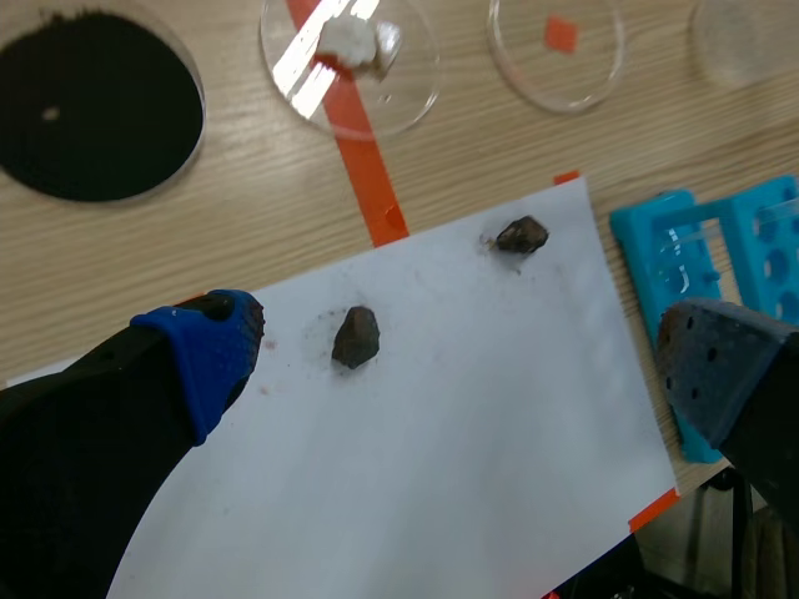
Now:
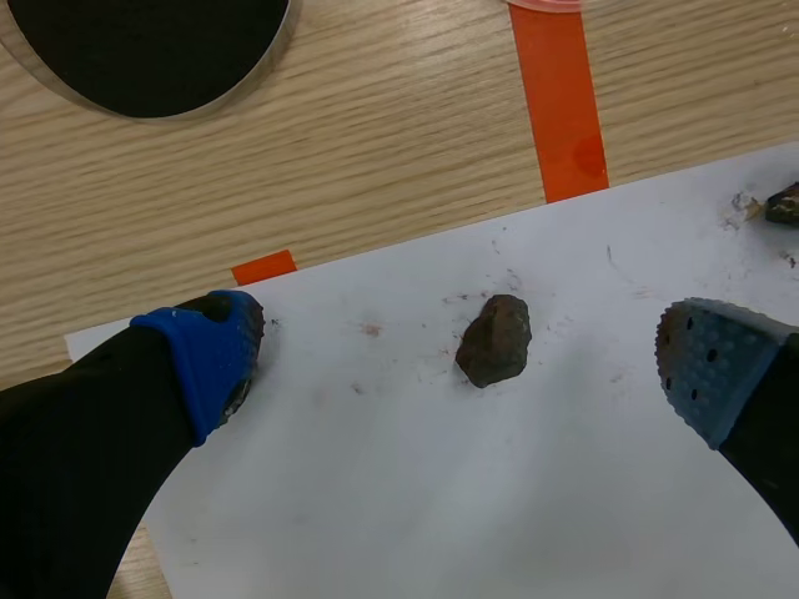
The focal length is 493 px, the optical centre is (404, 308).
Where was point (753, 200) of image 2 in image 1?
[490, 238]
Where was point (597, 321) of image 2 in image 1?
[418, 320]
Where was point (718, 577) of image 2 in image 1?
[532, 490]
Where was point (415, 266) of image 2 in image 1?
[295, 295]
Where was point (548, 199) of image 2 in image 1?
[375, 245]
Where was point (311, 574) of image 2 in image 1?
[239, 561]
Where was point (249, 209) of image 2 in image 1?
[172, 265]
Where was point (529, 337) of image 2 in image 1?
[378, 332]
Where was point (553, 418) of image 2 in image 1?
[404, 391]
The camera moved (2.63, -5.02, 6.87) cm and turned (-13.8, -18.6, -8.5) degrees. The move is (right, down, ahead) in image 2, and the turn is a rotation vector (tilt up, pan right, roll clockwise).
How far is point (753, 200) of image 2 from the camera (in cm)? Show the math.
Same point in image 1: (490, 238)
Lens distortion: small
With the camera's turn undone = (490, 238) rotated by (13.8, 18.6, 8.5) degrees = (707, 122)
Parallax in y = 122 - 200 = -78 px
Pixels from centre = 122 - 308 = -186 px
Depth = (focal length * move down - pixels from centre * move ahead) / parallax = (493 * (-5.02) - (-186) * 6.87) / (-78) = (-2474.86 - (-1277.82)) / (-78) = -1197.04 / (-78) = 15.3 cm
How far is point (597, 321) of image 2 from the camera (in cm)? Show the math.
Same point in image 1: (418, 320)
Lens distortion: small
With the camera's turn undone = (418, 320) rotated by (13.8, 18.6, 8.5) degrees = (595, 211)
Parallax in y = 211 - 321 = -110 px
Pixels from centre = 211 - 308 = -97 px
Depth = (focal length * move down - pixels from centre * move ahead) / parallax = (493 * (-5.02) - (-97) * 6.87) / (-110) = (-2474.86 - (-666.39)) / (-110) = -1808.47 / (-110) = 16.4 cm
